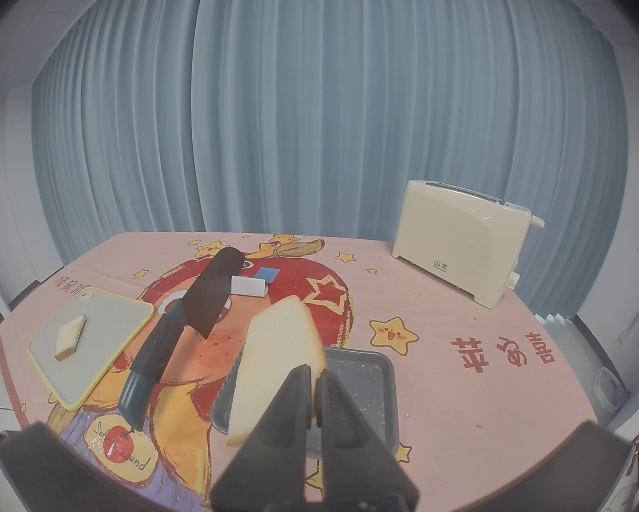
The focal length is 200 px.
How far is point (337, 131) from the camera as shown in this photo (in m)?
0.78

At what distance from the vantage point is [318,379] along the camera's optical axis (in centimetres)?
7.5

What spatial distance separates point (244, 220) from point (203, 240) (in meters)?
0.58

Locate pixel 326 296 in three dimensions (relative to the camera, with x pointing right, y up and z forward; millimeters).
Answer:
(11, -60, 289)

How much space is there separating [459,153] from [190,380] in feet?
3.79

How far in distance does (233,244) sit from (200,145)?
2.443ft

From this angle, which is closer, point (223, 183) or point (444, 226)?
point (444, 226)

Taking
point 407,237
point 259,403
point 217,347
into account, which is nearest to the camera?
point 259,403

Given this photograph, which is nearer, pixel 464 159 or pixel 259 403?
pixel 259 403

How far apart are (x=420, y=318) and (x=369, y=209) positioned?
756mm

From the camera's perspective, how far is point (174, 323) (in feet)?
0.51

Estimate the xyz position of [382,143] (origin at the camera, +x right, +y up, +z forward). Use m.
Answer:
(0.275, 0.495, 0.793)

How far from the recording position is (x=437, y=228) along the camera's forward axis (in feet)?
1.01

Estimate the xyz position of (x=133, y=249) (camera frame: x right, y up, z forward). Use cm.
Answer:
(-51.4, 2.5, 42.5)

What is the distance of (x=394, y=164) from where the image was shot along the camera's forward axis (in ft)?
2.73

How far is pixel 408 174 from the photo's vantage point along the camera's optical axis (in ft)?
2.72

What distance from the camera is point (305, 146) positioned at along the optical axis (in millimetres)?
828

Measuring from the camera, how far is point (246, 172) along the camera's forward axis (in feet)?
3.01

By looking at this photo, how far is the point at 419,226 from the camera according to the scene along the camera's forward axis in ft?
1.11

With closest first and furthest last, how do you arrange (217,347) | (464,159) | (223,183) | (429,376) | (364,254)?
(429,376) → (217,347) → (364,254) → (464,159) → (223,183)

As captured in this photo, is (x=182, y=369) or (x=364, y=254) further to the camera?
(x=364, y=254)

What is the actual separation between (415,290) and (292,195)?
0.78m

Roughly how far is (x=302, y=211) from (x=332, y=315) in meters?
0.79
